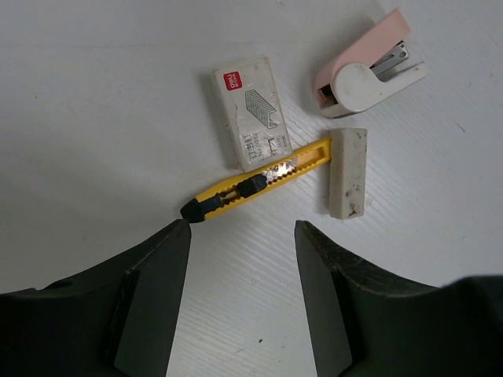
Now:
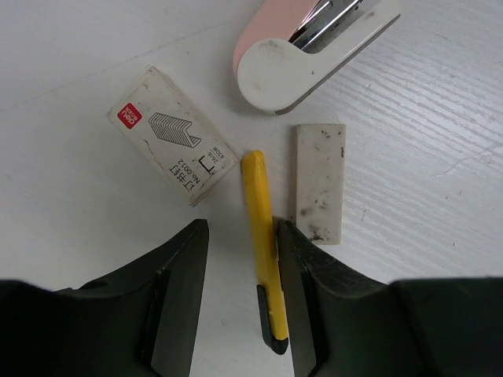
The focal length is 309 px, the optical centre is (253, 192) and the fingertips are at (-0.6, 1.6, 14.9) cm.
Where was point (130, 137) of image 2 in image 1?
[225, 95]
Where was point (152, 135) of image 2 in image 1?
[243, 104]
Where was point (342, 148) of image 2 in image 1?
[366, 146]
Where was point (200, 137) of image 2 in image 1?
[277, 124]
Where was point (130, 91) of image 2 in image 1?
[242, 64]
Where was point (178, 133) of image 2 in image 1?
[262, 113]
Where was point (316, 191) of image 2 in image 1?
[353, 177]
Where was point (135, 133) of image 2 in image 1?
[231, 95]
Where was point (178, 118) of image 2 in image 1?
[267, 103]
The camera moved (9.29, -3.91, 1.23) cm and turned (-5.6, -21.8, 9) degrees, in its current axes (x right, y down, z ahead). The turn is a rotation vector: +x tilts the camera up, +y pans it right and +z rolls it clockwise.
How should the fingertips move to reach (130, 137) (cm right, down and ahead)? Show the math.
Match in image 1: (225, 95)
Lens distortion: small
Corrected for the turn = (225, 95) rotated by (5.6, 21.8, -9) degrees = (327, 53)
Shift in x = 327 − 130 = 197 px
Pixels from centre = 327 − 253 = 74 px
Depth = (focal length × move right − pixels from centre × move ahead) / shift = (309 × 9.29 − 74 × 1.23) / 197 = (2870.61 − 91.02) / 197 = 2779.59 / 197 = 14.1 cm
Right of the camera = (x − centre x) × depth / focal length = (130 − 253) × 14.1 / 309 = -5.6 cm
Down from the camera = (y − centre y) × depth / focal length = (137 − 192) × 14.1 / 309 = -2.5 cm
From the fingertips = (right, down, depth) − fingertips = (-5.6, -2.5, 14.1) − (-0.6, 1.6, 14.9) = (-5.0, -4.1, -0.8) cm
Between the fingers? no
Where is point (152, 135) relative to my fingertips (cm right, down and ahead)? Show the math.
Match in image 1: (243, 104)
Lens distortion: small
Corrected for the turn = (243, 104) rotated by (5.6, 21.8, -9) degrees = (348, 57)
Shift in x = 348 − 152 = 196 px
Pixels from centre = 348 − 253 = 95 px
Depth = (focal length × move right − pixels from centre × move ahead) / shift = (309 × 9.29 − 95 × 1.23) / 196 = (2870.61 − 116.85) / 196 = 2753.76 / 196 = 14.0 cm
Right of the camera = (x − centre x) × depth / focal length = (152 − 253) × 14.0 / 309 = -4.6 cm
Down from the camera = (y − centre y) × depth / focal length = (135 − 192) × 14.0 / 309 = -2.6 cm
From the fingertips = (right, down, depth) − fingertips = (-4.6, -2.6, 14.0) − (-0.6, 1.6, 14.9) = (-4.0, -4.2, -0.9) cm
Between the fingers? no
